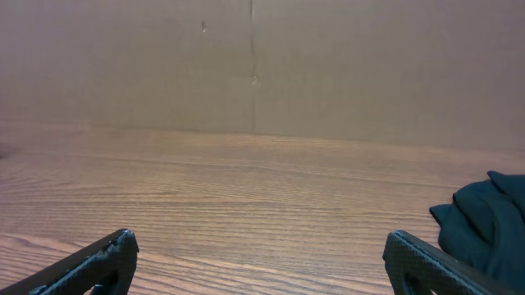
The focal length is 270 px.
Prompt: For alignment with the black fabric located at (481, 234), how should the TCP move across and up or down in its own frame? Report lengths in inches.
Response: 10.4 in right, 6.1 in down

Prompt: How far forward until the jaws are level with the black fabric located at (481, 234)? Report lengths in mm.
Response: 173 mm

